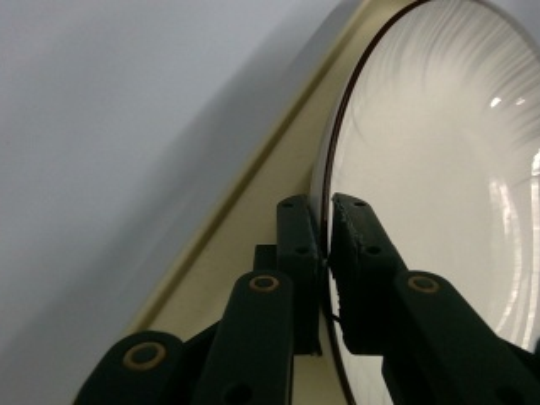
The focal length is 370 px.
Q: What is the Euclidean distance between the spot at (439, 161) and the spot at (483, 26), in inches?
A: ~2.6 in
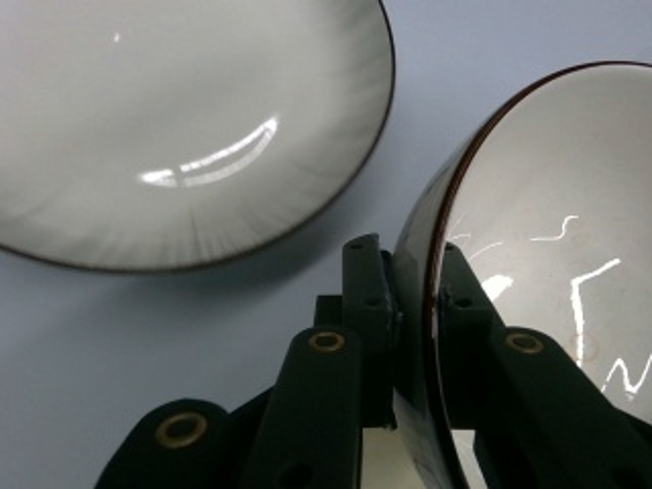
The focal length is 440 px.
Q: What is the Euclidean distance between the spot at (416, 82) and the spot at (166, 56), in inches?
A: ~4.6 in
